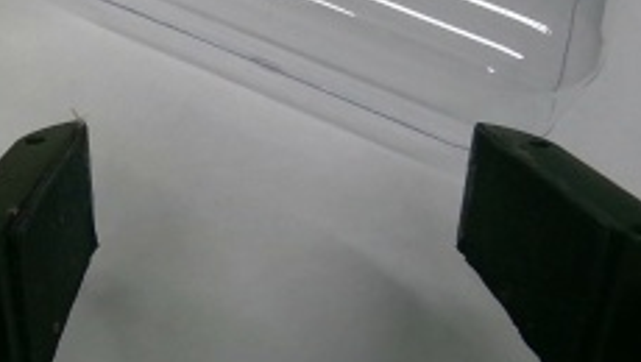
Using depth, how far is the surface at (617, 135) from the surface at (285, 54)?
7.9 centimeters
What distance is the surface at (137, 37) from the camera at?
13.8 centimeters
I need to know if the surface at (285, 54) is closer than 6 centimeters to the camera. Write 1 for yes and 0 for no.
0
